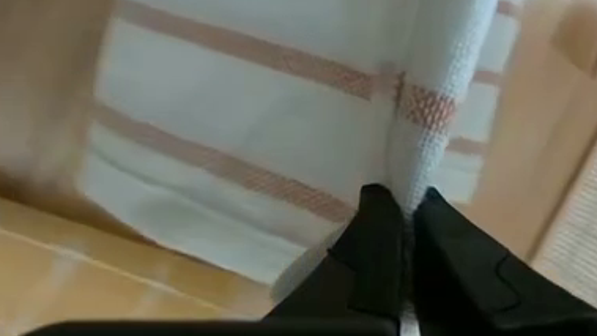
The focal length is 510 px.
Which is nearer in depth, the spot at pixel (451, 7) or the spot at pixel (506, 57)? Reply in plain English. -> Out of the spot at pixel (451, 7) and the spot at pixel (506, 57), closest to the camera is the spot at pixel (451, 7).
Farther one, the spot at pixel (186, 114) or the spot at pixel (383, 231)? Reply in plain English. -> Measured from the camera, the farther of the spot at pixel (186, 114) and the spot at pixel (383, 231) is the spot at pixel (186, 114).
For this image, determine the depth of the spot at pixel (82, 183). [millimeters] Roughly is fine. Reply in plain English. -> The spot at pixel (82, 183) has a depth from the camera of 197 millimeters.
Estimate the camera's range to the spot at pixel (487, 190). [millimeters] Roughly is fine. Reply in plain English. -> From the lens, the spot at pixel (487, 190) is about 275 millimeters away.
what's the real distance the spot at pixel (451, 7) to the spot at pixel (82, 183)
[millimeters] Roughly is fine. Reply in plain English. -> The segment joining the spot at pixel (451, 7) and the spot at pixel (82, 183) has a length of 148 millimeters.
Can you tell how far the spot at pixel (270, 85) is from the camera? [millimeters] Roughly is fine. Reply in plain English. -> From the viewpoint of this photo, the spot at pixel (270, 85) is 183 millimeters away.
The spot at pixel (506, 57) to the spot at pixel (383, 231), how far? [millimeters] Roughly is fine. Reply in plain English. -> In the real scene, the spot at pixel (506, 57) and the spot at pixel (383, 231) are separated by 201 millimeters, point to point.
